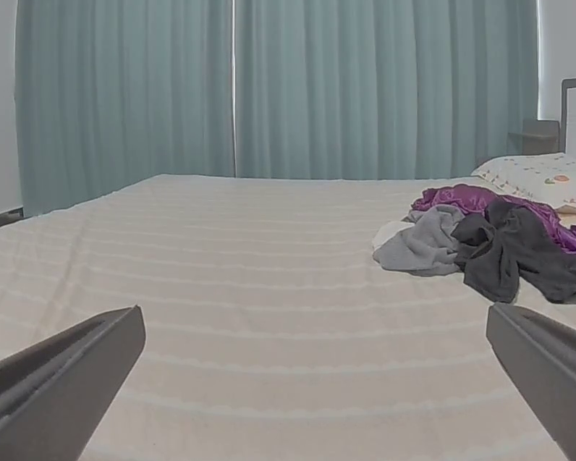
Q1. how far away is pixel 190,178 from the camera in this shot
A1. 1.74 m

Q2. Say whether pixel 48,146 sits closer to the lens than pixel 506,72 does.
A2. no

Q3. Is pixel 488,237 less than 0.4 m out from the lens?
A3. no

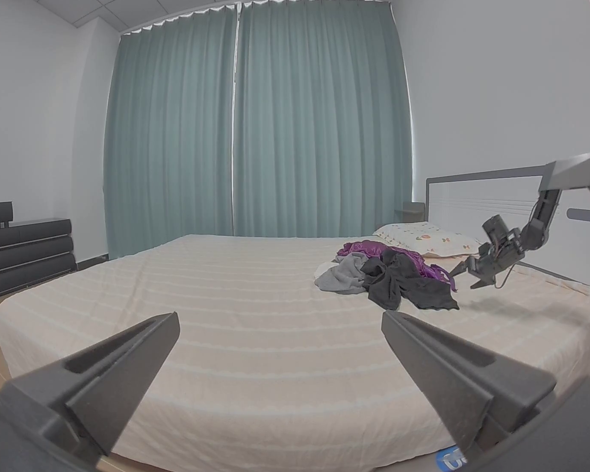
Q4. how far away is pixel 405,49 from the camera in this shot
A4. 1.58 m

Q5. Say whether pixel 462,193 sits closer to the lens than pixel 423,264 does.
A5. no

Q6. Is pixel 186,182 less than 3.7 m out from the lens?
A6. yes

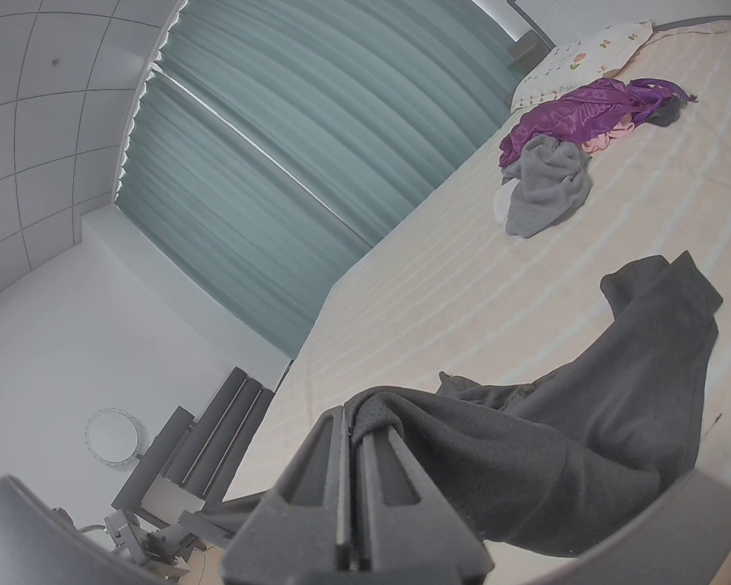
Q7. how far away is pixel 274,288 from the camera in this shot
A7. 2.19 m

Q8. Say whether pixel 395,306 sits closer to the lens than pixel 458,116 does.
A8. yes

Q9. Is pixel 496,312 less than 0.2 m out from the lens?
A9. no

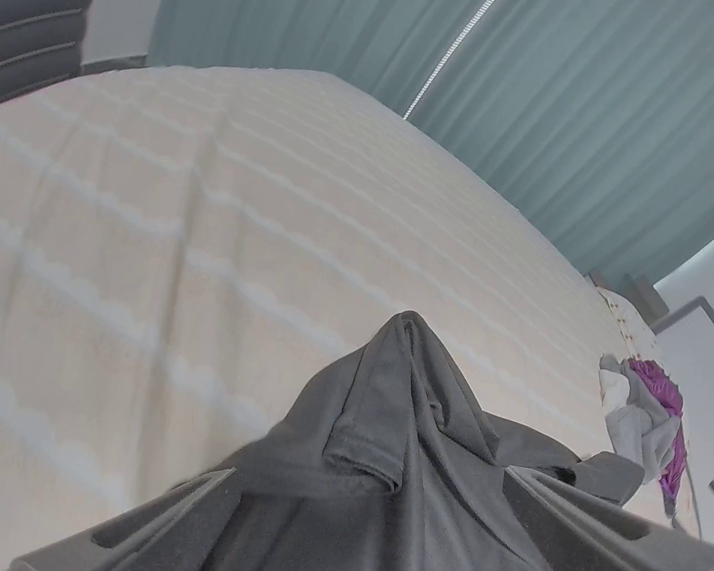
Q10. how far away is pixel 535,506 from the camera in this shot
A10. 0.06 m

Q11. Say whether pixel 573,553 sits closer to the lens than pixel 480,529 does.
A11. yes

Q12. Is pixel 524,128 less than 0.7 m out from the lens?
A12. no

